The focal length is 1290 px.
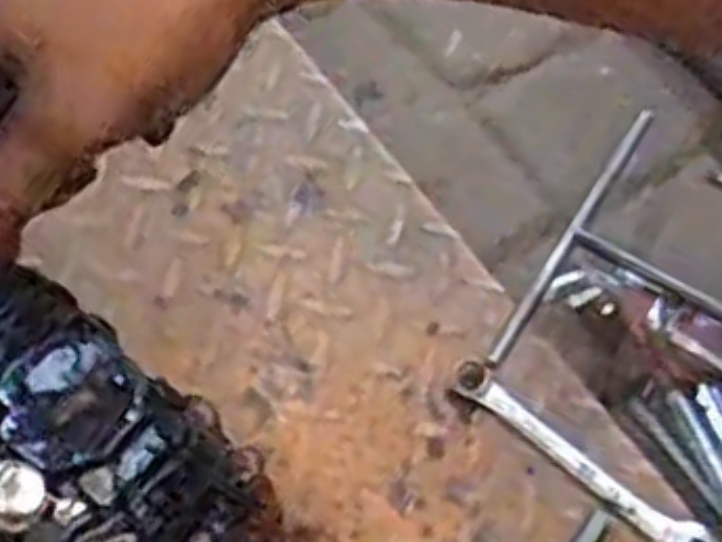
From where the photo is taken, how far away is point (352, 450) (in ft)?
2.276

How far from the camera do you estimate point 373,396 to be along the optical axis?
0.704 m

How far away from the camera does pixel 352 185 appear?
766mm

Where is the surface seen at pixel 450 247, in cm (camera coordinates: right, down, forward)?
(5.2, -1.3, 74.0)

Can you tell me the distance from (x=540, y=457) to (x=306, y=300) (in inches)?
6.23

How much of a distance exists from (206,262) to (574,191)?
0.734ft

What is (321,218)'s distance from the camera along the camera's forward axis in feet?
2.490

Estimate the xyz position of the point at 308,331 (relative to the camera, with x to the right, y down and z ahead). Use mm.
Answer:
(-29, 34, 724)

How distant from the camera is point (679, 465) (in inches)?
26.24

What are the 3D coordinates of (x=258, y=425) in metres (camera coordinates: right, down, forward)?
(-0.055, 0.083, 0.705)

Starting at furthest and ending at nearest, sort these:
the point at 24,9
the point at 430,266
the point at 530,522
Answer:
the point at 430,266 > the point at 530,522 > the point at 24,9

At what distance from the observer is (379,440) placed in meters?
0.694

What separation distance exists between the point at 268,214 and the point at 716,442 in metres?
0.284

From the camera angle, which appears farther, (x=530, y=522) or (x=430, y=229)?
(x=430, y=229)

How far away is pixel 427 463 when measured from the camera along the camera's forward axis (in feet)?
2.257

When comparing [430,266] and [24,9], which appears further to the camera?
[430,266]

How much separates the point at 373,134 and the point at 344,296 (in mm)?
110

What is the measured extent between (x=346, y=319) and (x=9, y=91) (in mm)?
421

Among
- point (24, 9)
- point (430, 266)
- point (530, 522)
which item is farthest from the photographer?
point (430, 266)

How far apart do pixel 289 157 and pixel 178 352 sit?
5.31 inches

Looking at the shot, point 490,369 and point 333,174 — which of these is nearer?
point 490,369

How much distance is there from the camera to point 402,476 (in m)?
0.687

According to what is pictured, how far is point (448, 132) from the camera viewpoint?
0.782 metres
